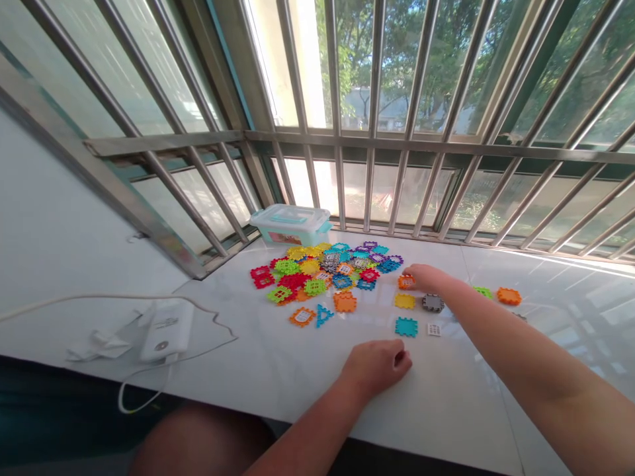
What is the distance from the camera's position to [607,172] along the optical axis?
0.621 metres

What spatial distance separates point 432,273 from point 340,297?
0.845 feet

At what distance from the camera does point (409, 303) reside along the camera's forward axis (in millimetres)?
492

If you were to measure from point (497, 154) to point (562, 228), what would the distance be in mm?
627

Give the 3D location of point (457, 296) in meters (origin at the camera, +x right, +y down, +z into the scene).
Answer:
(0.257, 0.145, 0.329)

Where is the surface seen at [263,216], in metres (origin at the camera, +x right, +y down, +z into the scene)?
(-0.179, -0.096, 0.790)

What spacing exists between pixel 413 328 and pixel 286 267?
0.424 metres

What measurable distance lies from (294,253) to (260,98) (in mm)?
577

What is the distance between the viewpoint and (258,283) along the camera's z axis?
64.8 cm

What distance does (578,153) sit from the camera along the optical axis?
1.187ft

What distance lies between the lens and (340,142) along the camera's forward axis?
0.593 meters

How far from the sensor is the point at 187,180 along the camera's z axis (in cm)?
156.2

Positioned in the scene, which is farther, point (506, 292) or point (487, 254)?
point (487, 254)

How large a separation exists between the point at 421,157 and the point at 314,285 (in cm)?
59.5

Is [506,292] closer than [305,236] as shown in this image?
Yes

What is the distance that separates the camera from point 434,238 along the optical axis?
2.366 ft

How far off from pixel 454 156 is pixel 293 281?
685mm

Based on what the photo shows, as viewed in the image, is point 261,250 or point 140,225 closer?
point 140,225

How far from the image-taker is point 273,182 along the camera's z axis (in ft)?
2.951

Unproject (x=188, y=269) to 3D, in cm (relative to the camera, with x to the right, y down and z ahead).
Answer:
(-34.6, 11.6, 68.0)

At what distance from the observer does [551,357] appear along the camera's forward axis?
0.599 feet
